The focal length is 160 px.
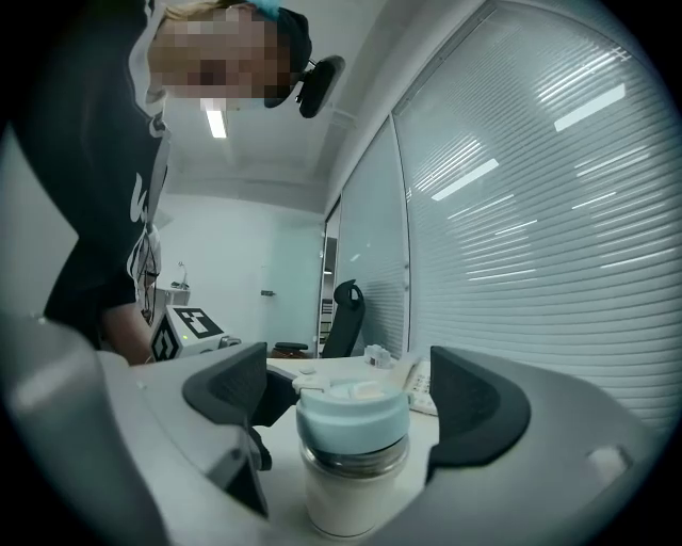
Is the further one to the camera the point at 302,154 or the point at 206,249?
the point at 302,154

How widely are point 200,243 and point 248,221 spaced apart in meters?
0.90

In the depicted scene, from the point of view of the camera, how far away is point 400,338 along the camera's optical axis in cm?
68.9

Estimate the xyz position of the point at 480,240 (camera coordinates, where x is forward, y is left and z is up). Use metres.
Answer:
(0.407, -0.432, 0.094)

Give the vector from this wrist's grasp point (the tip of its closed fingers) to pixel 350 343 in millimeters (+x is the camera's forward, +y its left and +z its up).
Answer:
(662, -48, -318)

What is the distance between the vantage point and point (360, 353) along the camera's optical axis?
3.356 feet

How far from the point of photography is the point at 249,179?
8.229ft

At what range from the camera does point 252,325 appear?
7.212ft

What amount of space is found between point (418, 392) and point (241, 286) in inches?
101.96

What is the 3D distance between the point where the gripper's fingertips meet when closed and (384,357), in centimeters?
55.3

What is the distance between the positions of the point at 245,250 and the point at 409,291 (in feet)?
8.23

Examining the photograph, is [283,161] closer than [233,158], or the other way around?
[233,158]

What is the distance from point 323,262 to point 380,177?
1.78 meters

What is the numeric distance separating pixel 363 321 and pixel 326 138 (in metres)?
2.73

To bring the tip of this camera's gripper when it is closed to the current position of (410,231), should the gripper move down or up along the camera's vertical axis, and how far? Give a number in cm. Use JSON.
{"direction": "up", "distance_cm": 23.6}

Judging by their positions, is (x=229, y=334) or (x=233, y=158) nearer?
(x=229, y=334)

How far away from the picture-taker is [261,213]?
2.49 metres

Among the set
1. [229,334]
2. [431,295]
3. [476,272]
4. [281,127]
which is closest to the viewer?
[229,334]

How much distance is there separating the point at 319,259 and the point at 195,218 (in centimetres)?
233.0

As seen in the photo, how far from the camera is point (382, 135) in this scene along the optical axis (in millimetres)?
1036

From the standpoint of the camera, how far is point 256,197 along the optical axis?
2498 mm

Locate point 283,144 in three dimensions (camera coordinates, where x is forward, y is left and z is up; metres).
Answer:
(2.284, 1.010, 2.196)

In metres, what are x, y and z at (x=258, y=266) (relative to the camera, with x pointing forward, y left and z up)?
(2.350, 1.311, 0.070)

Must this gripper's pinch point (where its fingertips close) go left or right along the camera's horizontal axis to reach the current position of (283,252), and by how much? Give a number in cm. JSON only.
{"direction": "left", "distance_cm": 92.7}

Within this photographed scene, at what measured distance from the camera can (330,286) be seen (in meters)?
2.61

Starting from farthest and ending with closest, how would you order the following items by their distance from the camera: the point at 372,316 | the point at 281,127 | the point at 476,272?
the point at 281,127, the point at 372,316, the point at 476,272

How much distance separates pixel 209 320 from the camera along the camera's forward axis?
0.17 m
